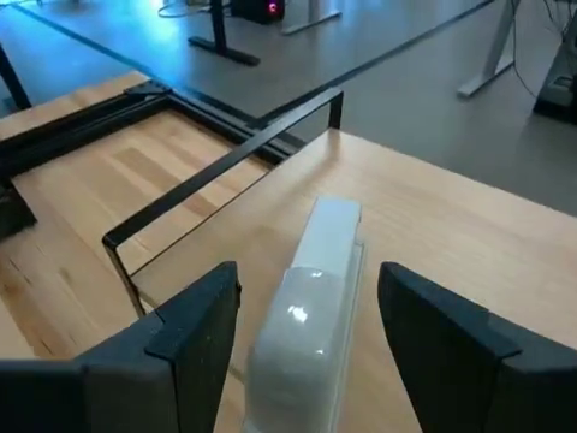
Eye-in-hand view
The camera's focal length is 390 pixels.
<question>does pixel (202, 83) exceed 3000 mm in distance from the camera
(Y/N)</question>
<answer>N</answer>
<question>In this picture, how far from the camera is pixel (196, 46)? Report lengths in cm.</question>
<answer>291.2</answer>
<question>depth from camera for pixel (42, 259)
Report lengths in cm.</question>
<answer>41.6</answer>
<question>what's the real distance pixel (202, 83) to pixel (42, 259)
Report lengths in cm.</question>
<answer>226.3</answer>
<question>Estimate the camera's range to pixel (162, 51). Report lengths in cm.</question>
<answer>287.1</answer>
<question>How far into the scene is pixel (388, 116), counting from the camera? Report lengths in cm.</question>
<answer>219.0</answer>
